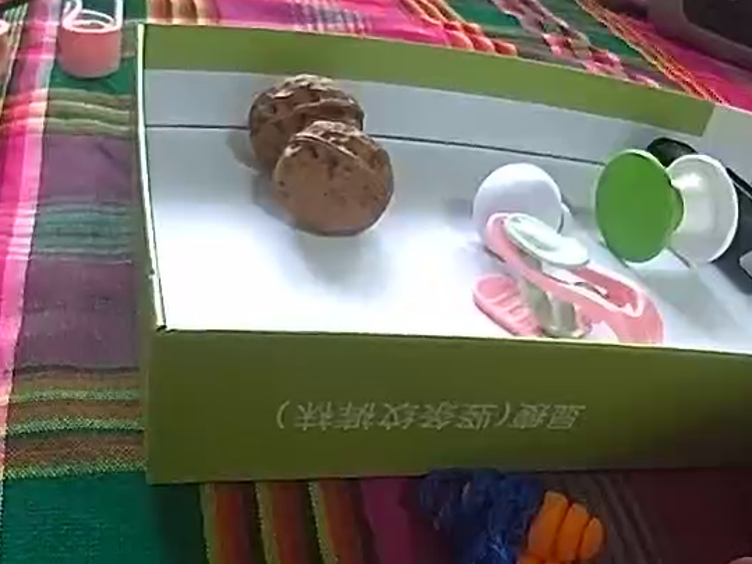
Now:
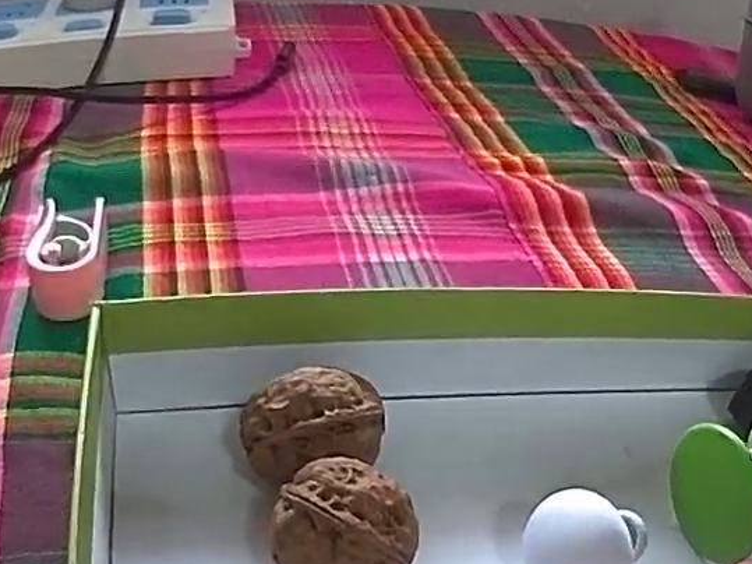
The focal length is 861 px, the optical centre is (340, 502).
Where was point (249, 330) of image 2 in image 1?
[258, 59]
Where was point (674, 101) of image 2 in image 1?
[591, 10]
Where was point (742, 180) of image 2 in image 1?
[648, 64]
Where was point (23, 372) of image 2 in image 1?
[57, 98]
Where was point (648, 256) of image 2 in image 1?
hidden
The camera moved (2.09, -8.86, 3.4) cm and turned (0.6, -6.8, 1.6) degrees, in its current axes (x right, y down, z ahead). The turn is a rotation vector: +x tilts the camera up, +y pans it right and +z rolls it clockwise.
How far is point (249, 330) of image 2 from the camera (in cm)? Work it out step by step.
Same point in image 1: (258, 59)
Lens distortion: too large to triangulate
Estimated depth ~ 20.0 cm
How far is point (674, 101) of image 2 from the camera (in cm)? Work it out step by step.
Same point in image 1: (591, 10)
Lens distortion: too large to triangulate
Estimated depth ~ 40.2 cm
